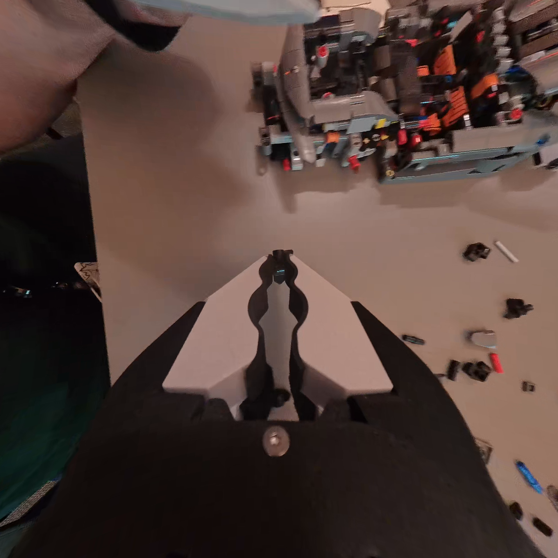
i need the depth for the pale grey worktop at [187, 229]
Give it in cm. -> 18.1 centimeters.
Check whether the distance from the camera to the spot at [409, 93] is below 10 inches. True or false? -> True.
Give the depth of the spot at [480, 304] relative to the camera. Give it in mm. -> 197 millimeters.
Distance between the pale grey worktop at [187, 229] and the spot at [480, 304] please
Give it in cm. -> 24.8 centimeters.
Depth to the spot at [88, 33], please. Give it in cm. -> 15.4 centimeters.
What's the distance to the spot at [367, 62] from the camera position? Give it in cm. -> 16.8 centimeters.
